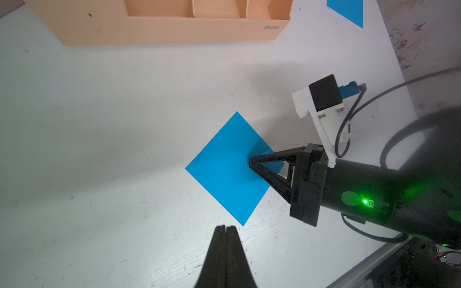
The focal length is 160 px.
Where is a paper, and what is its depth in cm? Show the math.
Pixel: (224, 171)
Edge pixels: (212, 196), (266, 142)
Apparent span = sqrt((266 - 212)^2 + (196 - 142)^2) = 76 px
Physical span: about 11.8 cm
Depth = focal length * physical span / apparent span = 160 * 11.8 / 76 = 24.8 cm
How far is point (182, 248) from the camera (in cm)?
21.2
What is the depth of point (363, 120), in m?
0.359
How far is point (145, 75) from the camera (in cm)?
23.0
